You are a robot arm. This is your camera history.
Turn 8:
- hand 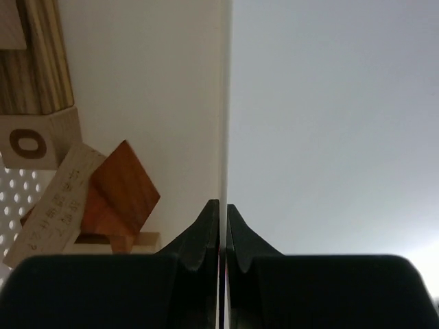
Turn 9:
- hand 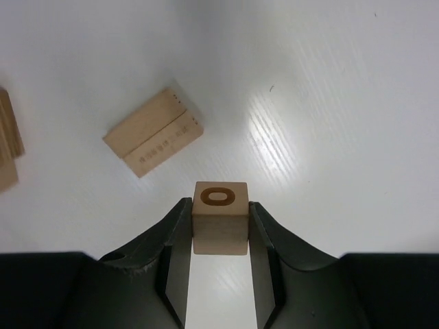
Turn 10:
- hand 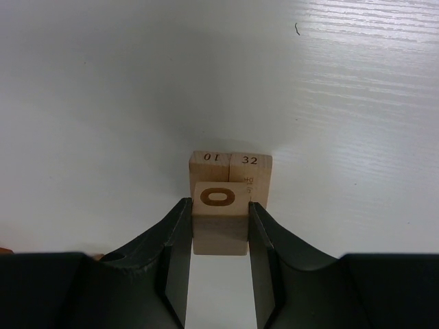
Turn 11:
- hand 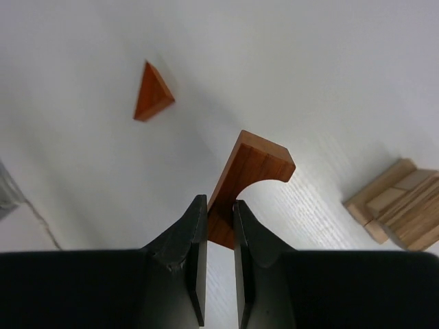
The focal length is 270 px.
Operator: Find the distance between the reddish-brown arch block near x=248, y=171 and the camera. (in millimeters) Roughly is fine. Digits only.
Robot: 138
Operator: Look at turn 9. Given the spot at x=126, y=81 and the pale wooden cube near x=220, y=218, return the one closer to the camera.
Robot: pale wooden cube near x=220, y=218
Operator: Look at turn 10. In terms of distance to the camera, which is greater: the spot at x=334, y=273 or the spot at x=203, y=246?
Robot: spot at x=203, y=246
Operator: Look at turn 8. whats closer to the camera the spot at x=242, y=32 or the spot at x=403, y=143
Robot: spot at x=242, y=32
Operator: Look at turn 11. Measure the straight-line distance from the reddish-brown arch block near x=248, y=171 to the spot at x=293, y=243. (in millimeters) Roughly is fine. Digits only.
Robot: 174
